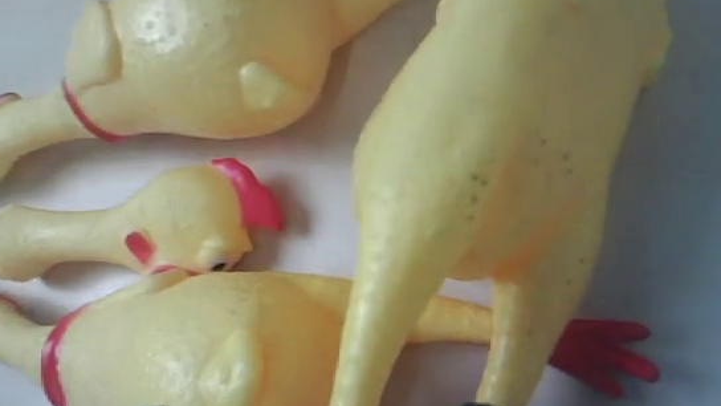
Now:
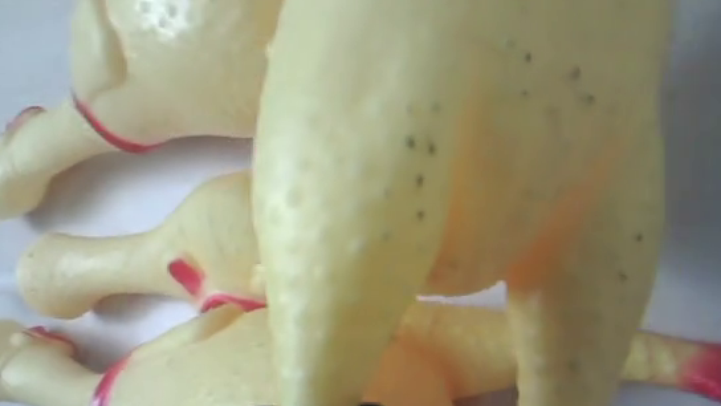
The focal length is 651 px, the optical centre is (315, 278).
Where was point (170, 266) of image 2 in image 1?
[127, 238]
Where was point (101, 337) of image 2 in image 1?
[46, 299]
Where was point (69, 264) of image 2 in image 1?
[31, 231]
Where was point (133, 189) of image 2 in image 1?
[95, 175]
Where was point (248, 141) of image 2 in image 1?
[206, 147]
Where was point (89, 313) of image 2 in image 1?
[37, 279]
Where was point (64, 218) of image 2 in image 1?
[23, 194]
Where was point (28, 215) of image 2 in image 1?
out of view
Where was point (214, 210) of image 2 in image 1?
[173, 195]
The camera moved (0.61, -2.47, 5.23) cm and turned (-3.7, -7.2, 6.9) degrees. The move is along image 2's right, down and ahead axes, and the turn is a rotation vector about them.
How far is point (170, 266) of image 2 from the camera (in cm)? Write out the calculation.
In image 1: (127, 238)
Lens distortion: small
Without the rotation = (127, 238) rotated by (3.7, 7.2, -6.9) degrees = (206, 215)
Shift in y = 215 − 266 = -51 px
Pixels from centre = 215 − 278 = -63 px
Depth = (focal length × move down − pixels from centre × move ahead) / shift = (651 × (-2.47) − (-63) × 5.23) / (-51) = (-1607.97 − (-329.49)) / (-51) = -1278.48 / (-51) = 25.1 cm
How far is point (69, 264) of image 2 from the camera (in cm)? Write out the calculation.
In image 1: (31, 231)
Lens distortion: small
Without the rotation = (31, 231) rotated by (3.7, 7.2, -6.9) degrees = (117, 220)
Shift in x = 117 − 69 = 48 px
Pixels from centre = 117 − 315 = -198 px
Depth = (focal length × move right − pixels from centre × move ahead) / shift = (651 × 0.61 − (-198) × 5.23) / 48 = (397.11 − (-1035.54)) / 48 = 1432.65 / 48 = 29.8 cm
